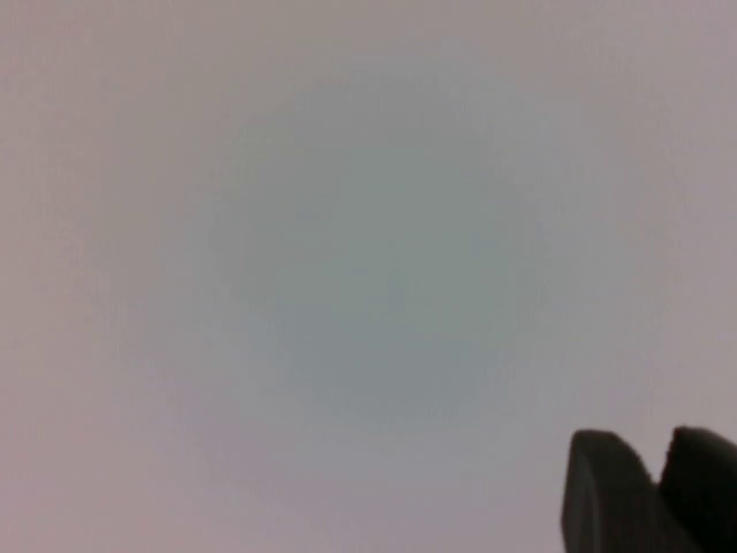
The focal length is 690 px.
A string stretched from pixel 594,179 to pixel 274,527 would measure 30.6 cm.
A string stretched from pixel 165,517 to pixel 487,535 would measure 21.3 cm.
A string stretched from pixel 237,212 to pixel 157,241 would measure 5.3 cm.
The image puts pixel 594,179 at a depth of 44.1 cm.
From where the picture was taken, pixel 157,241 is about 43.0 cm away.
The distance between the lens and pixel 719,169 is 44.4 cm.
